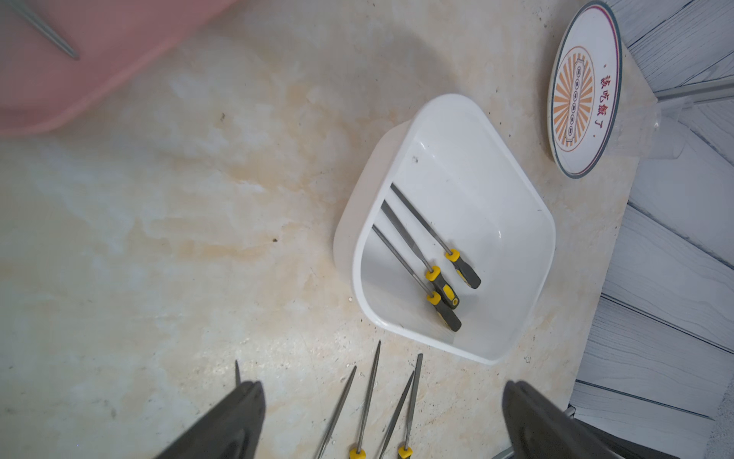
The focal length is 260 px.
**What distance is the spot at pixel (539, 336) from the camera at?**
Roughly 465 millimeters.

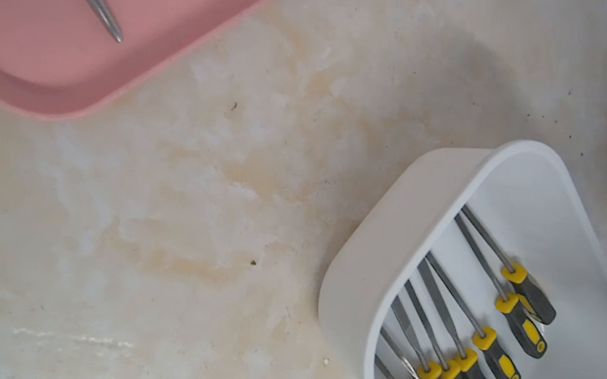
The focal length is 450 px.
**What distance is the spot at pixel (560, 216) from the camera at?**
Roughly 295 millimeters.

